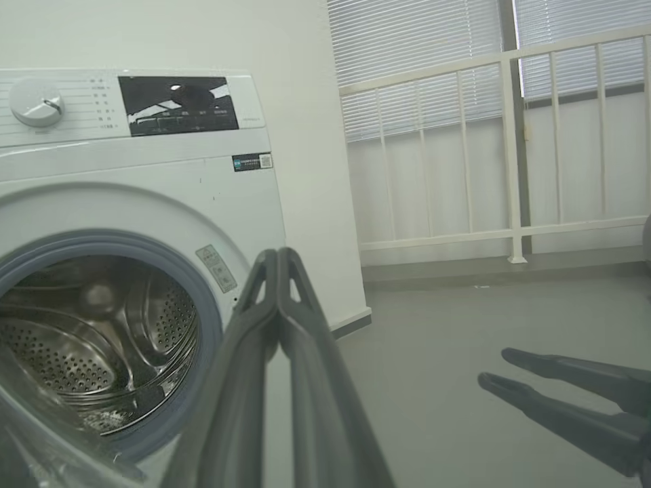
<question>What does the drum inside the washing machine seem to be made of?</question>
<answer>The drum seems to be made of shiny metal.</answer>
<question>distance camera the spot at pixel (178, 108)</question>
<answer>0.437 metres.</answer>
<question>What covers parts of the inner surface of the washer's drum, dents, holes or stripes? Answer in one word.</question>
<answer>Holes</answer>
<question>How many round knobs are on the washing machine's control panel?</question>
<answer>There is one round knob on the control panel.</answer>
<question>checking depth order, the spot at pixel (409, 406) or the spot at pixel (537, 85) nearer the camera?</question>
<answer>That's the spot at pixel (409, 406).</answer>
<question>what is distance between the spot at pixel (537, 85) and the white railing at (512, 136)</question>
<answer>About 0.253 metres.</answer>
